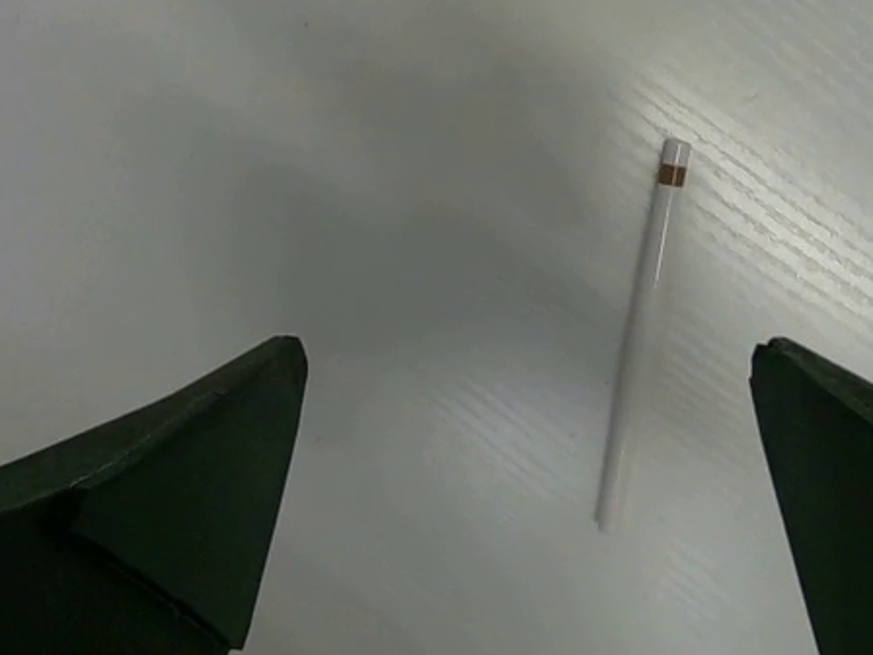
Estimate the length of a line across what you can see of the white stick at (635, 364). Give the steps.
Real span ≈ 12.7 cm
Opposite edges: (607, 531), (675, 140)
Apparent span = √((675 - 607)² + (531 - 140)²) = 397 px
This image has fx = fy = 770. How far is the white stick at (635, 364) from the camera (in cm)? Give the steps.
Depth = focal length · real span / apparent span = 770 · 12.7 / 397 = 24.6 cm
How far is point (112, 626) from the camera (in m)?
0.082
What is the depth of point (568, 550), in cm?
25.2
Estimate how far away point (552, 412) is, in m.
0.246
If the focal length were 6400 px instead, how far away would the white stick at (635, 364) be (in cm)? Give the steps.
Depth = focal length · real span / apparent span = 6400 · 12.7 / 397 = 204.7 cm
